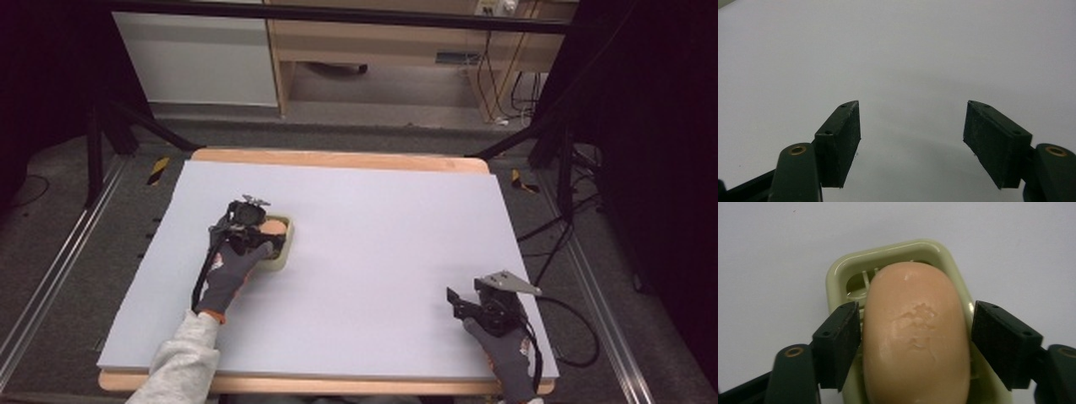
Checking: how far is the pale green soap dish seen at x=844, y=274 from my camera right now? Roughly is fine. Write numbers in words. Twelve centimetres
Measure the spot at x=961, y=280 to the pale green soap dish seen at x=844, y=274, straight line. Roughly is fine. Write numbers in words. Eight centimetres
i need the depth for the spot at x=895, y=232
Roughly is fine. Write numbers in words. Seventeen centimetres
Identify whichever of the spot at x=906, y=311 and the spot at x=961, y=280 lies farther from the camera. The spot at x=961, y=280
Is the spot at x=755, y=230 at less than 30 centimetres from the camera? Yes
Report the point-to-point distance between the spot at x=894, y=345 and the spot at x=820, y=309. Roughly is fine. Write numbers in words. Nine centimetres
